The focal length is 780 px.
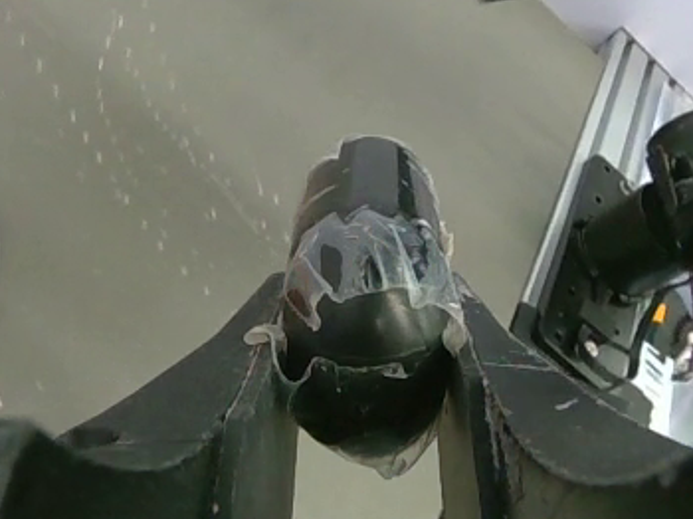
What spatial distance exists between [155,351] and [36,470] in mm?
310

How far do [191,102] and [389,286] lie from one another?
0.32m

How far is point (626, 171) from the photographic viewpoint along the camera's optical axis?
623mm

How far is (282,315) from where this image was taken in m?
0.12

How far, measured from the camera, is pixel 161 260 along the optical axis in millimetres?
359

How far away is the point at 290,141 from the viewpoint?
0.43m

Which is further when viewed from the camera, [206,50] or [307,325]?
[206,50]

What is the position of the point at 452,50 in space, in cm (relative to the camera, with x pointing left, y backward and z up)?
(-7.9, -56.4, 15.6)

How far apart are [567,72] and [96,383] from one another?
48.5 centimetres

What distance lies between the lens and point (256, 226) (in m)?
0.40

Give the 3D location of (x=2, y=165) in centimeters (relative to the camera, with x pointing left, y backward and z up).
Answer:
(14.9, -33.6, 4.1)

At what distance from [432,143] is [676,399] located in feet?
0.79

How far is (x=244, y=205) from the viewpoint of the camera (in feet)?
1.31

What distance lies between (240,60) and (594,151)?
1.029 ft

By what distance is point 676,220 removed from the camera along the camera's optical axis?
0.44 meters

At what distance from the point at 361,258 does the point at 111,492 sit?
2.84 inches

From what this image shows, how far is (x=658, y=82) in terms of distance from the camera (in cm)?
73.2

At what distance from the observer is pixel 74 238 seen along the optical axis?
0.34 meters

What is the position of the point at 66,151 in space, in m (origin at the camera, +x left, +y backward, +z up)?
(0.129, -0.356, 0.050)

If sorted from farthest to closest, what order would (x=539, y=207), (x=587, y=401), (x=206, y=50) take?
(x=539, y=207) → (x=206, y=50) → (x=587, y=401)

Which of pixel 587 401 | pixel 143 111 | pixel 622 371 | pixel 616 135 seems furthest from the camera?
pixel 616 135

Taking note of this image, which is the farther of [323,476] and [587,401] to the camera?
[323,476]

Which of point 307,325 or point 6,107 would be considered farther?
point 6,107
